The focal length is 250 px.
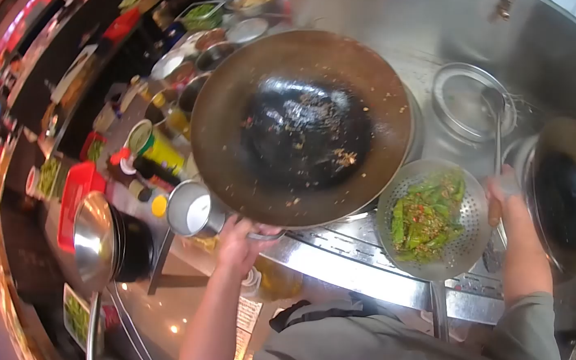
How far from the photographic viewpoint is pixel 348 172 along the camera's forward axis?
1.888 feet

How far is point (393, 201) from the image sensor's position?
0.598 meters

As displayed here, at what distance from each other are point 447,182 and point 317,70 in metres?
0.464

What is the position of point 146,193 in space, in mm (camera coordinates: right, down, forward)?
(-501, 46, 787)

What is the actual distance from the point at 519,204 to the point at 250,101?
688mm

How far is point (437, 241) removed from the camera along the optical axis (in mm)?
524

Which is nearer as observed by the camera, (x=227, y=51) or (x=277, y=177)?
(x=277, y=177)

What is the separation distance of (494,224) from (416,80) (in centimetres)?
60.6

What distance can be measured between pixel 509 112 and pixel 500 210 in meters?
0.444

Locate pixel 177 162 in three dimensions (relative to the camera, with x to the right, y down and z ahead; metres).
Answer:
(-0.365, -0.057, 0.773)

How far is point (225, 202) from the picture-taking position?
1.688 feet

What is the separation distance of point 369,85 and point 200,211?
56.7cm

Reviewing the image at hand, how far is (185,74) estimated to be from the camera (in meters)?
0.805

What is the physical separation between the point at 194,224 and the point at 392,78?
64.8 cm

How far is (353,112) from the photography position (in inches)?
24.91

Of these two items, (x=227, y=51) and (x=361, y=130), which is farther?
(x=227, y=51)

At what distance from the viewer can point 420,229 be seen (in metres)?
0.540

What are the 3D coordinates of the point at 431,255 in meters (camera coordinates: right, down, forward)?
(0.348, 0.191, 0.530)

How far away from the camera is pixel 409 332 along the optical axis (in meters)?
0.304

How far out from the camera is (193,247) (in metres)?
1.384
